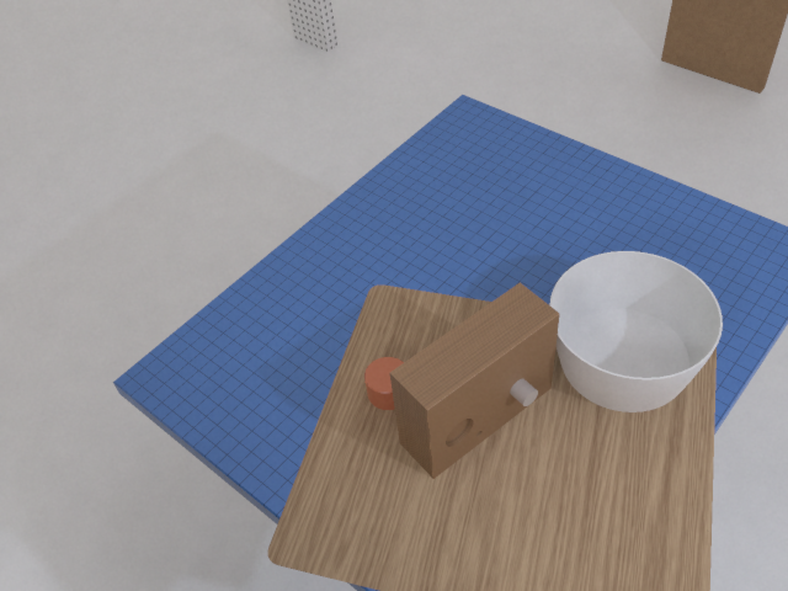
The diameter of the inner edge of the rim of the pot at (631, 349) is 0.18 m.
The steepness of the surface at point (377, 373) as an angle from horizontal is 0°.
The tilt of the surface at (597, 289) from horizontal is 77°.
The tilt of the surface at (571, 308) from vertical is 13°.
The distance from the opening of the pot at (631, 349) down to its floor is 0.08 m.
